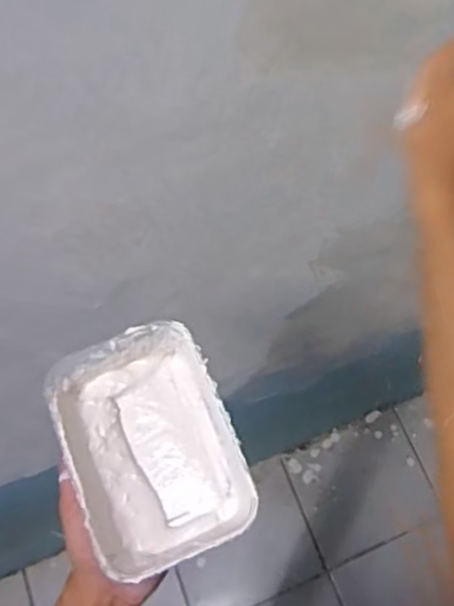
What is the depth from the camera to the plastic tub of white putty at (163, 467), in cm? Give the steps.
Opposite edges: (108, 339), (189, 559)
Actual size across the line of sight ≈ 18.1 cm
Apparent size = √((189 - 108)² + (559 - 339)²) = 234 px
Focal length ≈ 670 px
Distance = focal length · actual size / apparent size = 670 · 18.1 / 234 = 51.8 cm
